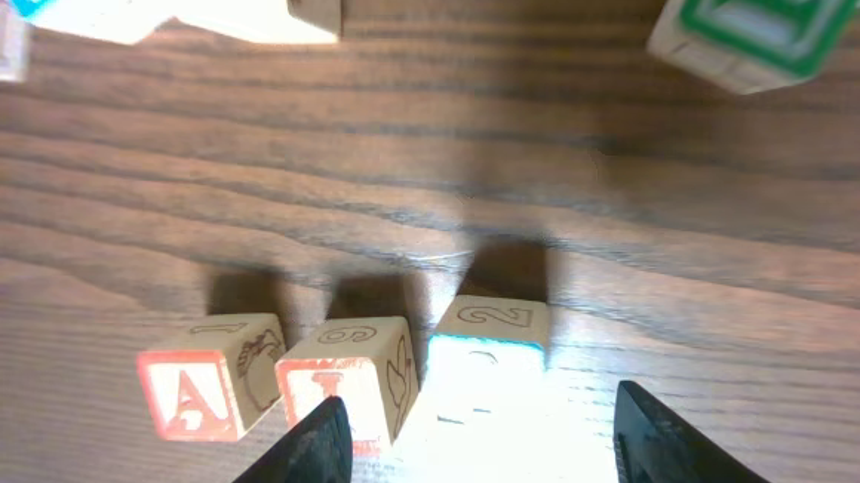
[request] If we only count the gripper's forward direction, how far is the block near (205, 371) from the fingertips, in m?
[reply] 0.040
